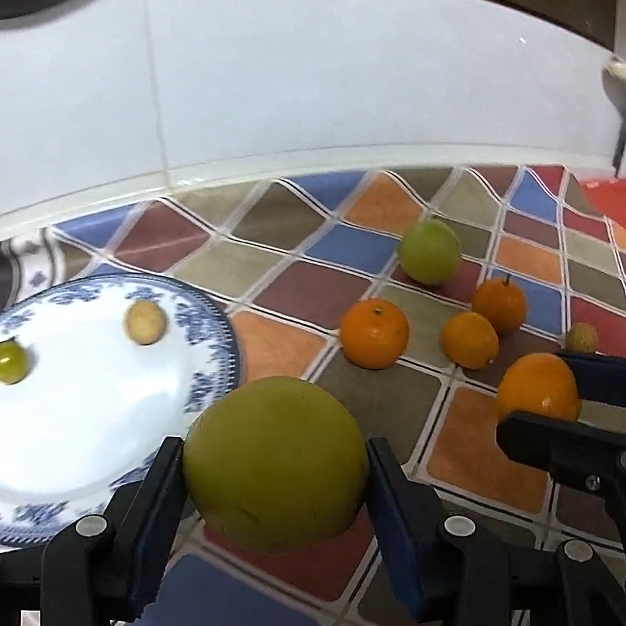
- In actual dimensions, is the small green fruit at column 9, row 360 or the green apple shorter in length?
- the small green fruit
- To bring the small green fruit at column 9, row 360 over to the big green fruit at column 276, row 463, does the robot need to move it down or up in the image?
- down
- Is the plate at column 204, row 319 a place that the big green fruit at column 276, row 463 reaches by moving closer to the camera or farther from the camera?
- farther
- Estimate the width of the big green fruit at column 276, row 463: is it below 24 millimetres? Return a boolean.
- false
